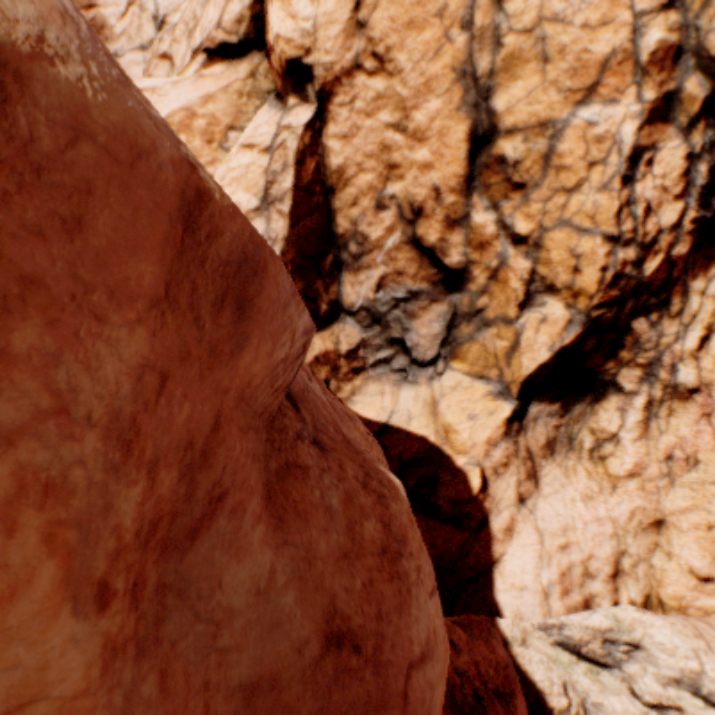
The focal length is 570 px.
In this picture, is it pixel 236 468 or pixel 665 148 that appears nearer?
pixel 236 468

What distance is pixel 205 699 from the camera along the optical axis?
2.82 meters

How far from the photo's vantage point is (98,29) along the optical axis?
3583cm

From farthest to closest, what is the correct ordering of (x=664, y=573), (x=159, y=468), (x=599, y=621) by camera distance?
(x=664, y=573), (x=599, y=621), (x=159, y=468)

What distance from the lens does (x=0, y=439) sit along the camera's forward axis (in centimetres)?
150

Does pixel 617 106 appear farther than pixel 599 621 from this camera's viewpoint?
Yes

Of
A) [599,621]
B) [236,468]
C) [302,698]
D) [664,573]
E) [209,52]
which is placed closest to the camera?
[236,468]

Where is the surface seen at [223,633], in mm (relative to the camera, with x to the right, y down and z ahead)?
(-777, 1596, 3074)

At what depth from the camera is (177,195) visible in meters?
2.39

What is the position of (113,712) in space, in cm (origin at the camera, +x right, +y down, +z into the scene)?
(-101, 146, 211)

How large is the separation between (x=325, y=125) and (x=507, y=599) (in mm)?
16618

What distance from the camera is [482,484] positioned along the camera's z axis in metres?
18.7

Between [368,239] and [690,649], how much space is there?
15.7m

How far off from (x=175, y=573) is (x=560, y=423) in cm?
1949

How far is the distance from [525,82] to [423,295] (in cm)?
696

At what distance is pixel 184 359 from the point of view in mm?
2556

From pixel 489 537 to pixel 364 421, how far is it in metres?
5.74

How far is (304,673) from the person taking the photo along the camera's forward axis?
355 centimetres

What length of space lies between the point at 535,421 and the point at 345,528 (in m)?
16.6

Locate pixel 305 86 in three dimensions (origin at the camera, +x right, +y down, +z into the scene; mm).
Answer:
(-1952, -9158, 20438)

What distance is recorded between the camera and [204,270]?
2702 mm

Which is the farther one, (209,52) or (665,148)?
(209,52)

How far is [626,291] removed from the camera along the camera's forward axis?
18.6 m
